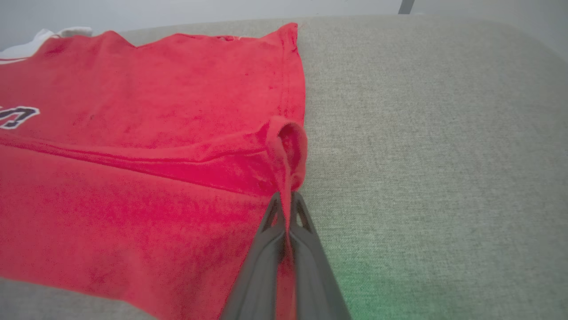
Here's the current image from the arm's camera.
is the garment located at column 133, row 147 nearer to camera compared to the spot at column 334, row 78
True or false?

True.

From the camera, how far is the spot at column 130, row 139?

14.7 cm.

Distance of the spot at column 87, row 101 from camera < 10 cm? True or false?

False.

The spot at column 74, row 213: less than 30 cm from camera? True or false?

True.

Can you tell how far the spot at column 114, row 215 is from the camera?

12.4 cm.

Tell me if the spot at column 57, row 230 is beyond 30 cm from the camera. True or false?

False.

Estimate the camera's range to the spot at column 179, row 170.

13.5 cm.

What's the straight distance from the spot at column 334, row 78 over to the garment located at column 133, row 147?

16.3 cm.

